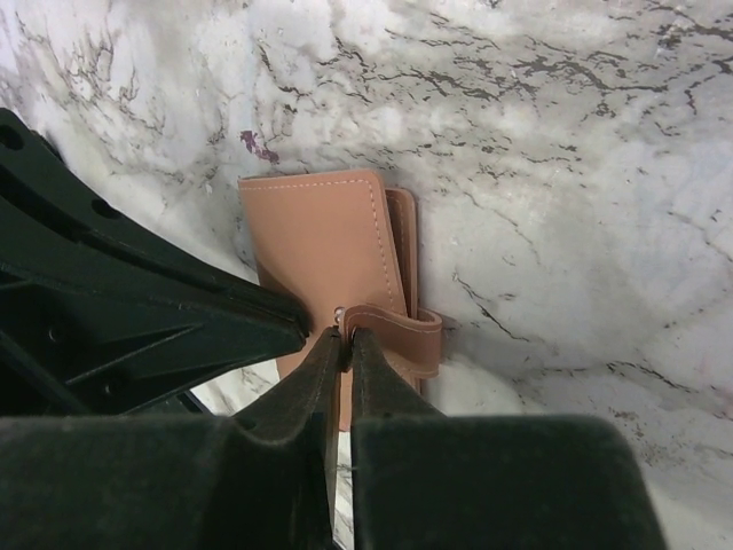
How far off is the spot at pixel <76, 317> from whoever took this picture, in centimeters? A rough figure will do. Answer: 15cm.
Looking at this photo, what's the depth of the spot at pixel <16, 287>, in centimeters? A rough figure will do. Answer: 13cm.
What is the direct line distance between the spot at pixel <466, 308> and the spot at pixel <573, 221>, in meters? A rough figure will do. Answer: 0.04m.
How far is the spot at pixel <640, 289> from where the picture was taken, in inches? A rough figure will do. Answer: 4in.
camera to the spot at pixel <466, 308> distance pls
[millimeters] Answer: 144mm.
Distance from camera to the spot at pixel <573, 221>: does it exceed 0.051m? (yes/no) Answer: Yes.
